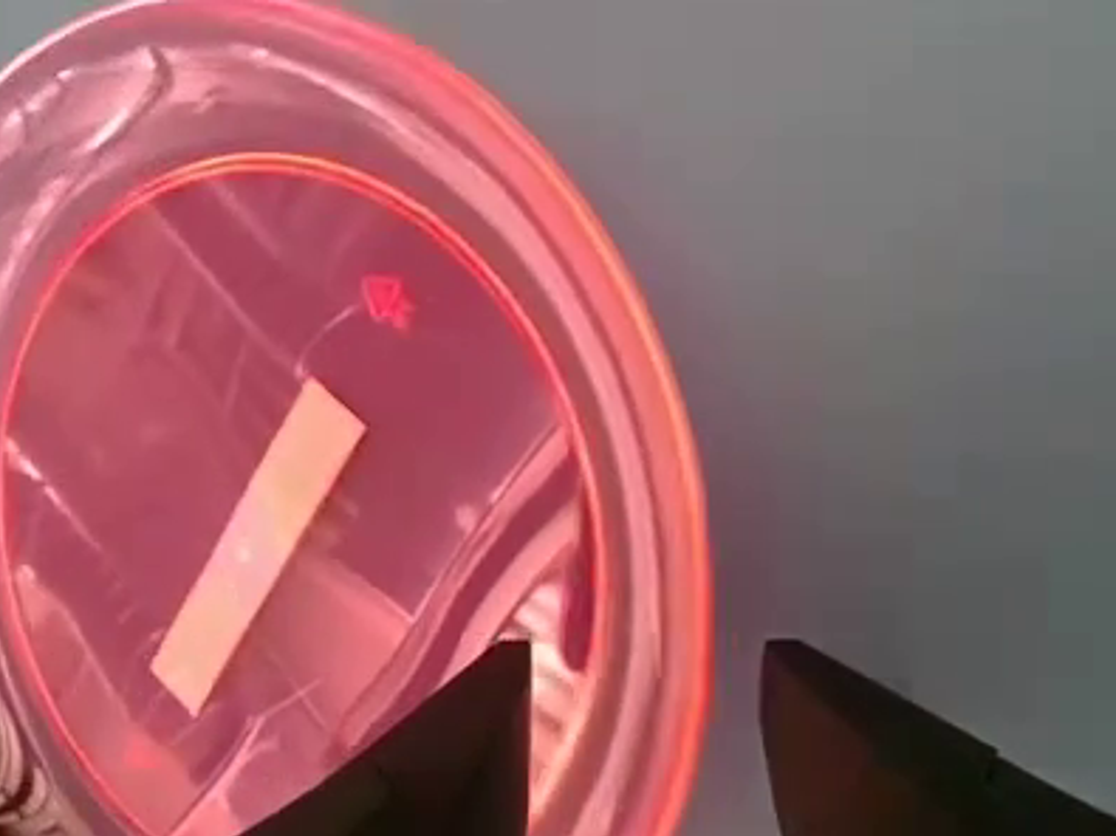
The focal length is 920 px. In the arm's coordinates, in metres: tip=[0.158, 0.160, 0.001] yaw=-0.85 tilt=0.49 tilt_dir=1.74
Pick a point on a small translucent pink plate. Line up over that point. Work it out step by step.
Small translucent pink plate: pixel (114, 396)
Going straight down, the gripper lands at: (663, 663)
Gap right in the image ≈ -0.095 m
Gap up in the image ≈ 0.034 m
Image right, in the arm's axes = (cos(yaw), sin(yaw)) = (cos(-0.85), sin(-0.85)) = (0.660, -0.751)
Image up, in the arm's axes = (-sin(yaw), cos(yaw)) = (0.751, 0.660)
Move = gap right × image right + gap up × image up = -0.095 × (0.660, -0.751) + 0.034 × (0.751, 0.660) = (-0.037, 0.094) m
Goal = tip + move = (0.158, 0.160) + (-0.037, 0.094) = (0.121, 0.254) m
Distance to move = √((-0.037)² + 0.094²) = 0.101 m
Lined up before moving (within 0.02 m)? 0.101 ≥ 0.02, so no
